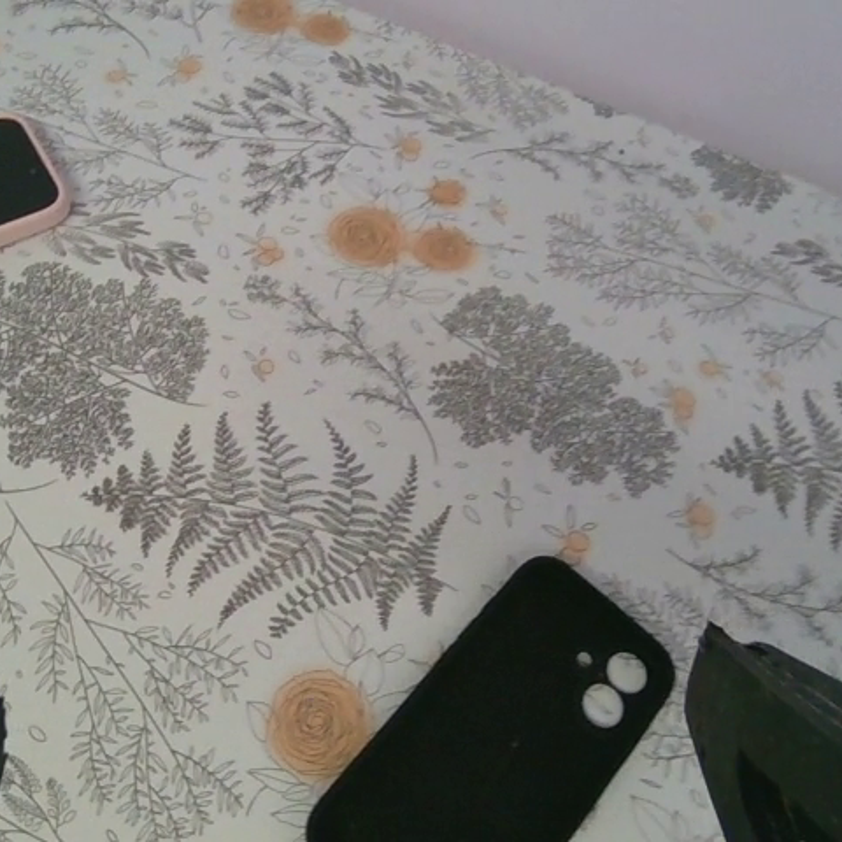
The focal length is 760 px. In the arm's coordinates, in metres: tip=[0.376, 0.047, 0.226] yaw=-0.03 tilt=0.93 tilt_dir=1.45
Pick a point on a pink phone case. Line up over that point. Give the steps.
Pink phone case: pixel (34, 223)
Going straight down, the gripper lands at: (298, 778)
Offset right in the picture ≈ -0.141 m
Offset up in the picture ≈ 0.247 m
Picture right, in the arm's axes = (cos(yaw), sin(yaw)) = (cos(-0.03), sin(-0.03)) = (1.000, -0.030)
Picture up, in the arm's axes = (-sin(yaw), cos(yaw)) = (0.030, 1.000)
Move = offset right × picture right + offset up × picture up = -0.141 × (1.000, -0.030) + 0.247 × (0.030, 1.000) = (-0.134, 0.251) m
Goal = tip + move = (0.376, 0.047) + (-0.134, 0.251) = (0.242, 0.298) m
Length of the move = √((-0.134)² + 0.251²) = 0.285 m
Already lined up (within 0.02 m)? 0.285 ≥ 0.02, so no
